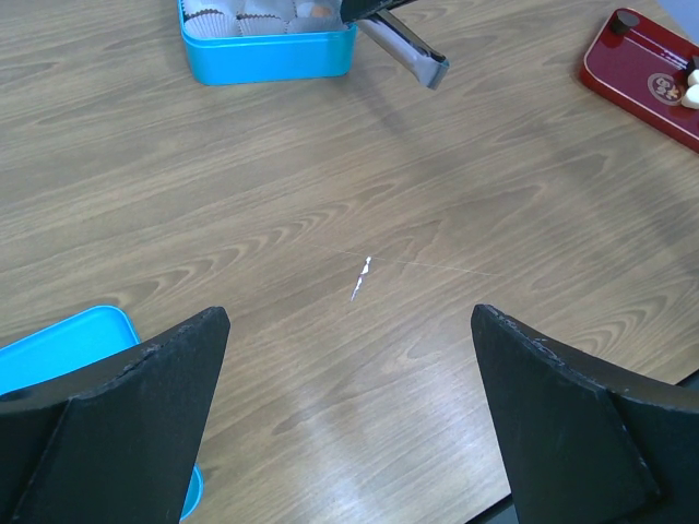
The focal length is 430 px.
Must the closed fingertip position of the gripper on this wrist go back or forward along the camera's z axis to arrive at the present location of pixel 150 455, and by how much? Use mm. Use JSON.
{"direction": "back", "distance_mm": 57}

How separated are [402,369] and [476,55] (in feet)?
1.374

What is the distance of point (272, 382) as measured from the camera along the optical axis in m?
0.371

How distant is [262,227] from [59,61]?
294 millimetres

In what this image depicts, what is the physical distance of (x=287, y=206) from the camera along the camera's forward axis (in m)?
0.434

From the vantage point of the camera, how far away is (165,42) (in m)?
0.486

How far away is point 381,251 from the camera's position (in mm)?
431

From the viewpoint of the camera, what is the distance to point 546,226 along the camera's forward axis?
47.1 cm

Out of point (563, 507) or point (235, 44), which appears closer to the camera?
point (563, 507)

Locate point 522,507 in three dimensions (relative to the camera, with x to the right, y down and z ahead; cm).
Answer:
(4.3, 6.2, 10.8)

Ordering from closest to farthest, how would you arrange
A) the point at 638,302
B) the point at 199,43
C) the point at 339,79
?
the point at 199,43 < the point at 638,302 < the point at 339,79

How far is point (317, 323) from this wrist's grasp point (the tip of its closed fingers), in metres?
0.251

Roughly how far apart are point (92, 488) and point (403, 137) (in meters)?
0.464

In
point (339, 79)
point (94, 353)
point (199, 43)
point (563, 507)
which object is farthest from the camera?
point (339, 79)

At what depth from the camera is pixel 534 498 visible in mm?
100

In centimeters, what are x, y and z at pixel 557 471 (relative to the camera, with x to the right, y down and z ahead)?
(4.3, 4.3, 8.9)

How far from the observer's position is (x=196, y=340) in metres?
0.120

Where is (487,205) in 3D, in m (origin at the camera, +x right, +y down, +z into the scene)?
(0.148, -0.066, 0.469)

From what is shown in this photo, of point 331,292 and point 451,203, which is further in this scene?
point 451,203

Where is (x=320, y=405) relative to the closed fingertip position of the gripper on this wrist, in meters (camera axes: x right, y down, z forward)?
(-0.027, 0.104, 0.221)

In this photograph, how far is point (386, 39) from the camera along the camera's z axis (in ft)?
1.290

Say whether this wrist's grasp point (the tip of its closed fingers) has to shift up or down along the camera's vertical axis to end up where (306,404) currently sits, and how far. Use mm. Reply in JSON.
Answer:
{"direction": "down", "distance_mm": 103}

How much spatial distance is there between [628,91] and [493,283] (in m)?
0.362

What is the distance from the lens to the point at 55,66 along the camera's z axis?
454 mm

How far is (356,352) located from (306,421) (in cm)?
7.5

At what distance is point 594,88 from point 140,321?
23.79 inches

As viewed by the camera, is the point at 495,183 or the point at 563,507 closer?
the point at 563,507
